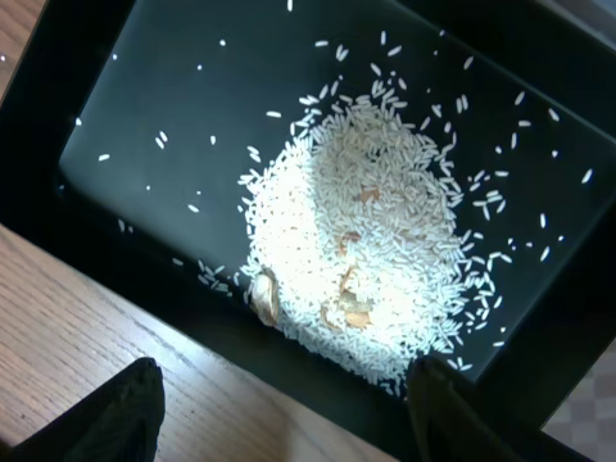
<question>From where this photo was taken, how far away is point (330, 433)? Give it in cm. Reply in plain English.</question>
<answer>The camera is 23.6 cm from point (330, 433).</answer>
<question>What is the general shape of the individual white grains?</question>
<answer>The individual white grains are small, narrow and elongated.</answer>
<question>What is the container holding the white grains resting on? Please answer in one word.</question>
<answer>Table</answer>
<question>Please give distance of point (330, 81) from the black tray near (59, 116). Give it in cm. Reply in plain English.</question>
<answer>Roughly 13.3 cm in a straight line.</answer>
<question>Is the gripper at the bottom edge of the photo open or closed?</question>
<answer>The gripper is open.</answer>
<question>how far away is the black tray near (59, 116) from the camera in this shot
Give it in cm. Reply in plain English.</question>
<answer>Roughly 19.6 cm from the viewpoint.</answer>
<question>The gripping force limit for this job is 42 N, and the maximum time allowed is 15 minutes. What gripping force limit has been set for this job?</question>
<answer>42 N</answer>
